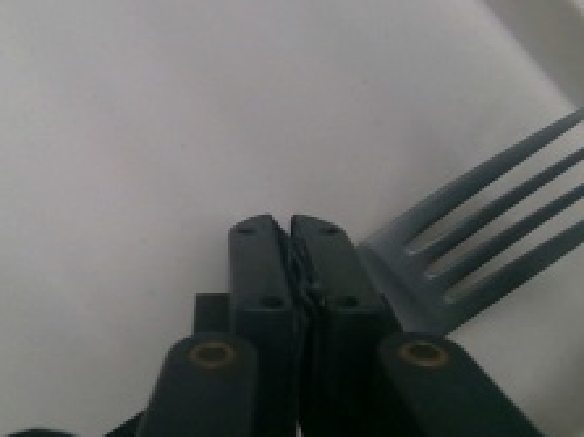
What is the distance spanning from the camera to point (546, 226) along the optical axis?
0.394ft

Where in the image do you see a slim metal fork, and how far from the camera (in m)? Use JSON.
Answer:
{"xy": [415, 276], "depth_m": 0.107}

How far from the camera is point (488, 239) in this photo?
117 mm

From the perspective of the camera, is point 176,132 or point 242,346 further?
point 176,132

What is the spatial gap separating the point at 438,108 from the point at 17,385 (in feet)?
0.329

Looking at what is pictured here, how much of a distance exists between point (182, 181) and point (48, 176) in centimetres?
2.7

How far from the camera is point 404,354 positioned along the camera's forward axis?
7.0 centimetres

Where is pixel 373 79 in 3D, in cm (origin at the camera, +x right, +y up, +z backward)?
(1.6, 2.9, -12.0)

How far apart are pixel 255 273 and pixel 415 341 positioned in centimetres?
2.4

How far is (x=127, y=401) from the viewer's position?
10.5 centimetres

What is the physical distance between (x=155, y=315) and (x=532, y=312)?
74 mm

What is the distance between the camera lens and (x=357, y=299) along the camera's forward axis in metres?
0.077

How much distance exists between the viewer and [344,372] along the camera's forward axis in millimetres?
75

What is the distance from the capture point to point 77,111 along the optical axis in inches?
4.41

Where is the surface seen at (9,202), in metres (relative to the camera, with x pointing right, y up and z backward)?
(-0.056, 0.003, -0.108)

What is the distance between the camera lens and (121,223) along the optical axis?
0.361 ft

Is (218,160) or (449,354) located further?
(218,160)

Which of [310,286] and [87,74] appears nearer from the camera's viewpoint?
[310,286]
